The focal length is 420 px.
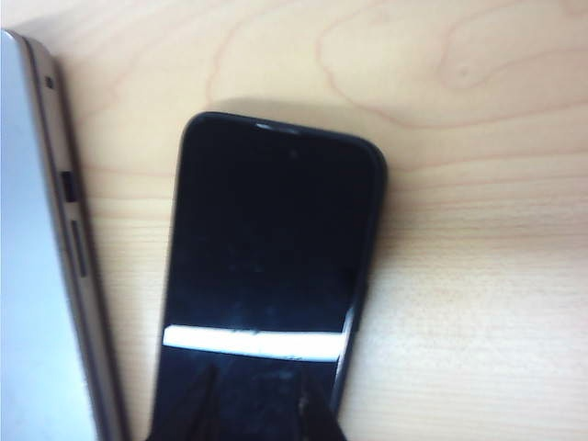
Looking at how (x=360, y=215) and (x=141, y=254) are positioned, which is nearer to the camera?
(x=360, y=215)

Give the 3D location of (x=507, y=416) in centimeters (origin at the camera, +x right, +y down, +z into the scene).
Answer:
(7.5, 7.1, 15.0)

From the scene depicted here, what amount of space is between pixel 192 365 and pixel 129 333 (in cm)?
4.7

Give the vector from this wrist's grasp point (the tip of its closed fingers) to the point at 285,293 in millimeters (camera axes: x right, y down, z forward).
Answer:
(4, -9, 61)

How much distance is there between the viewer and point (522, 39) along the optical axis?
13.0 centimetres

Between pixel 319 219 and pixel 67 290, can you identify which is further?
pixel 67 290

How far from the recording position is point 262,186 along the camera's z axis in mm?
153

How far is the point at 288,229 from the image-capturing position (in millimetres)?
153

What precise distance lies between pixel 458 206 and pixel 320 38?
7.7cm

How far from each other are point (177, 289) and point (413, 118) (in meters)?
0.113

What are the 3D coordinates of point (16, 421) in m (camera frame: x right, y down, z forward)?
(-0.141, 0.101, 0.207)

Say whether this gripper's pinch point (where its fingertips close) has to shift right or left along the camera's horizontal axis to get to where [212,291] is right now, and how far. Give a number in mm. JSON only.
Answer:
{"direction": "left", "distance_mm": 25}

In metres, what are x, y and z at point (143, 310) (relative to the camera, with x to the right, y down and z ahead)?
(-0.073, 0.043, 0.196)

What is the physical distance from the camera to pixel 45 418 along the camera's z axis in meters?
0.199

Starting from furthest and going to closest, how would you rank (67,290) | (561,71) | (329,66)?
(67,290) → (329,66) → (561,71)

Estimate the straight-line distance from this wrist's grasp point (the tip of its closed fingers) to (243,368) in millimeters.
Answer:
74

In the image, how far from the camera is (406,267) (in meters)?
0.153

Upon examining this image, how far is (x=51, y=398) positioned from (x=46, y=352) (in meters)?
0.023

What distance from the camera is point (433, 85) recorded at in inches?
5.53

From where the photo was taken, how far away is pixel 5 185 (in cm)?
18.3

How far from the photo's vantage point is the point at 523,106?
133mm

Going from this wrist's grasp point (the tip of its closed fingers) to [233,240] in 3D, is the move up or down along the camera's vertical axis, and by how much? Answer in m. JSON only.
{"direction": "up", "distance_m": 0.029}

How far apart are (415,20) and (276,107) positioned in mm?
57

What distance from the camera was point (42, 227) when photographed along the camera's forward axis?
18.0 cm

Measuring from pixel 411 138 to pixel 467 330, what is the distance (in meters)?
0.071

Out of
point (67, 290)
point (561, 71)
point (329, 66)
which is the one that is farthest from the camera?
point (67, 290)

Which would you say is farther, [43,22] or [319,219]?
[43,22]
